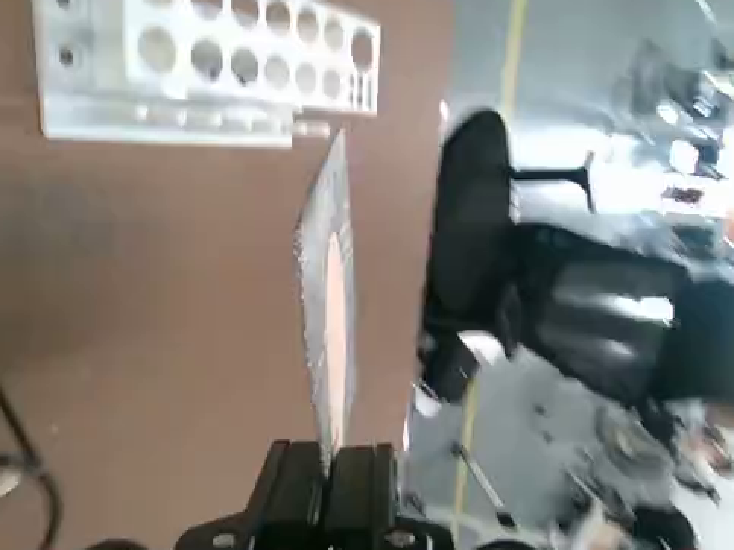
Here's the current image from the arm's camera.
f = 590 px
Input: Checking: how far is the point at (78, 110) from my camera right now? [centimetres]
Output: 37 centimetres
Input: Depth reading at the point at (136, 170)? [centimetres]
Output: 42 centimetres
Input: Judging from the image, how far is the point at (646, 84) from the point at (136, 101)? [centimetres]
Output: 526 centimetres
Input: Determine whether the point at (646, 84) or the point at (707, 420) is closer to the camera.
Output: the point at (707, 420)
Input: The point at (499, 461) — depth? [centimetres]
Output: 366 centimetres
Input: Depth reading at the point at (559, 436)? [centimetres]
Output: 452 centimetres
